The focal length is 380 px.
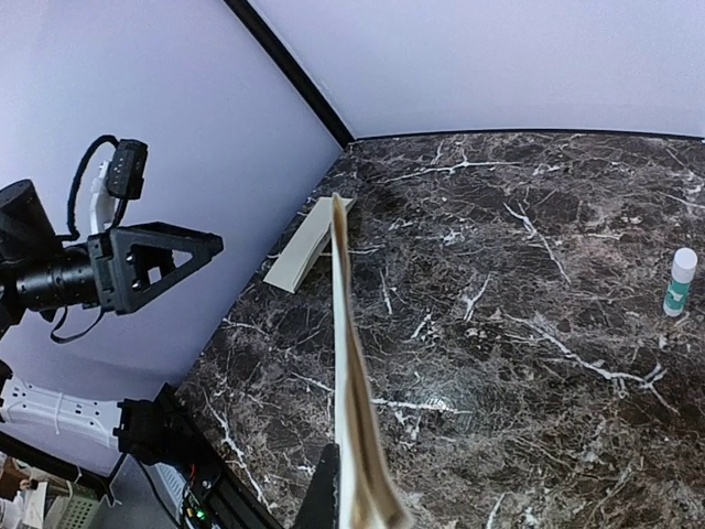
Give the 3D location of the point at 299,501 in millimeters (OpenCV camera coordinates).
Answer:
(-54, 296, 407)

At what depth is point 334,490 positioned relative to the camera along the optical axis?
70 millimetres

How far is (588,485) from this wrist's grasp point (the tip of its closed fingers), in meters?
0.314

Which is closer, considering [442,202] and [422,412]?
[422,412]

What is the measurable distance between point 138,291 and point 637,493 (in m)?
0.463

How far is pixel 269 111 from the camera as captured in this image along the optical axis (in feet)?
2.609

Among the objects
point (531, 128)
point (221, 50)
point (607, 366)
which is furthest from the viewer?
point (221, 50)

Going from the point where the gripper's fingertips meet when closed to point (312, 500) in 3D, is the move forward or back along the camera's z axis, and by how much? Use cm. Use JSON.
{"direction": "back", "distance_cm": 2.9}

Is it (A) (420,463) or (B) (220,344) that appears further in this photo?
(B) (220,344)

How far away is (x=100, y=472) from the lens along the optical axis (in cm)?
63.0

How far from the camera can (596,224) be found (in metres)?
0.403

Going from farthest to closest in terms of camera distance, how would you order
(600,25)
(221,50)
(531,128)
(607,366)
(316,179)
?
(316,179)
(221,50)
(531,128)
(600,25)
(607,366)

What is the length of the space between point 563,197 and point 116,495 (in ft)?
3.216

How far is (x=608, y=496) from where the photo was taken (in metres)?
0.236

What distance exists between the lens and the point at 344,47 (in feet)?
2.221

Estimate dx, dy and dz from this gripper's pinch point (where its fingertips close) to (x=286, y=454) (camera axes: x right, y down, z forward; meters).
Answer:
(-0.075, 0.203, 0.369)

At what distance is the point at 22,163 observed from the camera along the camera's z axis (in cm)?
47.3

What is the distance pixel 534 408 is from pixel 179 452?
51.5cm

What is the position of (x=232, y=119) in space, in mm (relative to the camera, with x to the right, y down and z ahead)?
(-233, -309, 740)

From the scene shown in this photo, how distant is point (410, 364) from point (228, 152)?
1.854 ft

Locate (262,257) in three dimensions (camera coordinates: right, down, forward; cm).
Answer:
(-17.8, -1.7, 83.4)

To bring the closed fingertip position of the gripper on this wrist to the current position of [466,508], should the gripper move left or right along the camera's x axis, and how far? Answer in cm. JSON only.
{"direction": "right", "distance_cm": 12.2}

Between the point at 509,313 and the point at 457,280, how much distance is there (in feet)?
0.302

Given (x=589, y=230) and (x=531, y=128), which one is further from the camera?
(x=531, y=128)

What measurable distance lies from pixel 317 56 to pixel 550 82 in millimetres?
486

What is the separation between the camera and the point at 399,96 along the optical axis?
2.327 ft

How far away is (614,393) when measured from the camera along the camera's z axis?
11.34 inches
